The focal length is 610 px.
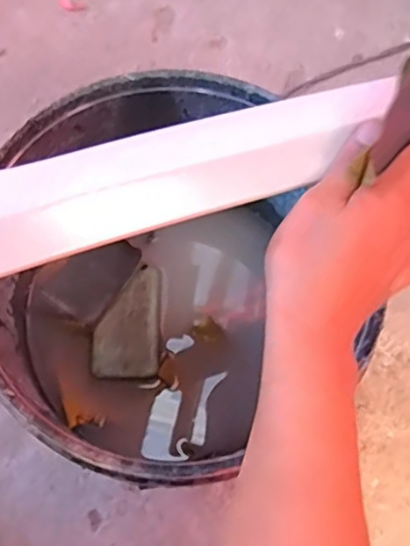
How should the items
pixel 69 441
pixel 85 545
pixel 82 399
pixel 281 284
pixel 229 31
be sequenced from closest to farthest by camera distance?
pixel 281 284, pixel 69 441, pixel 82 399, pixel 85 545, pixel 229 31

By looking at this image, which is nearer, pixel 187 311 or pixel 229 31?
pixel 187 311

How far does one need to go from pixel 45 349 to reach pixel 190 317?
0.138 metres

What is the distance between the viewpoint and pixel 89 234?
1.064 feet

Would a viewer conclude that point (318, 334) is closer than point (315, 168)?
Yes

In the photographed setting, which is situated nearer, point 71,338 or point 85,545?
point 71,338

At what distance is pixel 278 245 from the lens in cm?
33.4

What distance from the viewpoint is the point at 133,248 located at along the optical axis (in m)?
0.578

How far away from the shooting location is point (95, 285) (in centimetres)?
56.9

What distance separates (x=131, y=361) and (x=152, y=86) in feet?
0.776

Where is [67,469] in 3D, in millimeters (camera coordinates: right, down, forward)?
(-154, 219, 675)

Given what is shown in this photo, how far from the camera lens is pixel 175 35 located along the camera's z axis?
2.999 ft

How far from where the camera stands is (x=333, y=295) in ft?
1.044

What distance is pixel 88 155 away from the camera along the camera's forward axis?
0.329 meters

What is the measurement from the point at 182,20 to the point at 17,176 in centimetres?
69.1

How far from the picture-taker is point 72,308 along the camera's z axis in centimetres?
56.0

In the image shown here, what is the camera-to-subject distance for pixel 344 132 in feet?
1.161

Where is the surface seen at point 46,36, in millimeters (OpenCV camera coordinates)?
(-237, -352, 895)

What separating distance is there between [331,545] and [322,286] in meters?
0.121

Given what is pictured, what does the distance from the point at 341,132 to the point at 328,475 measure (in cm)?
18.8

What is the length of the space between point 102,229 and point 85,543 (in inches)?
17.93

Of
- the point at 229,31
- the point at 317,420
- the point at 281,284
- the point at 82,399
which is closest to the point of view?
the point at 317,420

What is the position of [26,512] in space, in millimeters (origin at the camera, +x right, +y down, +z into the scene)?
(-195, 261, 659)
